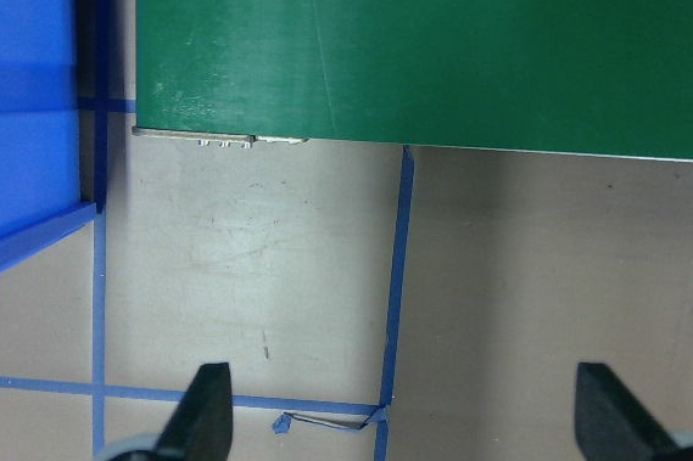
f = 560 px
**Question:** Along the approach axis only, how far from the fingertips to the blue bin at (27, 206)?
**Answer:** 21 cm

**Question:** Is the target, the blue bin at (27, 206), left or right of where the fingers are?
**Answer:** Left

